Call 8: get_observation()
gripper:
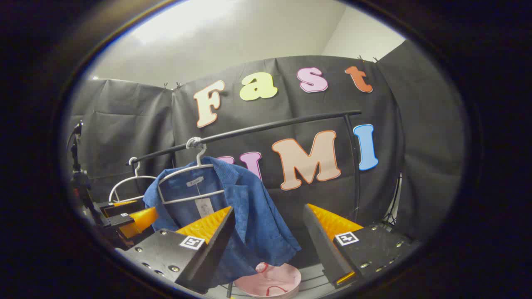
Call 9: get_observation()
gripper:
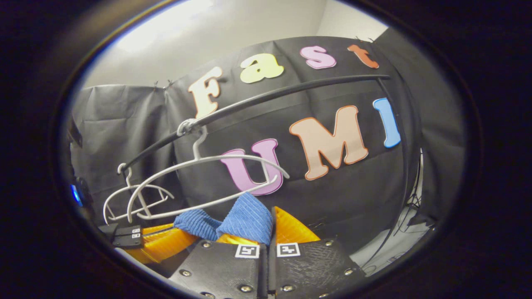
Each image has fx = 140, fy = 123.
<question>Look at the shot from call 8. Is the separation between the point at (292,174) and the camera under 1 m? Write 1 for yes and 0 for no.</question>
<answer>1</answer>
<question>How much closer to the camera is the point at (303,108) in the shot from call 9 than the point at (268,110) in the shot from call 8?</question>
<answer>0.169 m</answer>
